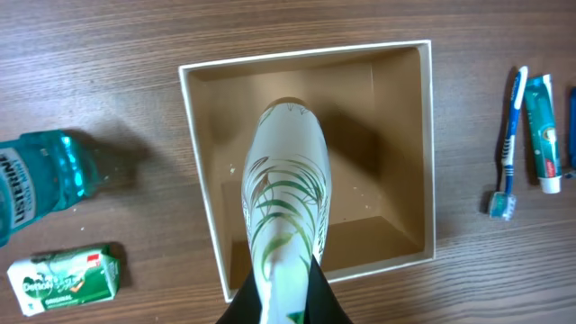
To push the bottle near (49, 171) closer to the tube, which way in the camera image should the gripper shove it, right or left?
(A) left (B) right
(B)
Were the wrist camera rolled upside down about its lens axis, would the bottle near (49, 171) show up to the left or right of the tube?
(A) left (B) right
(B)
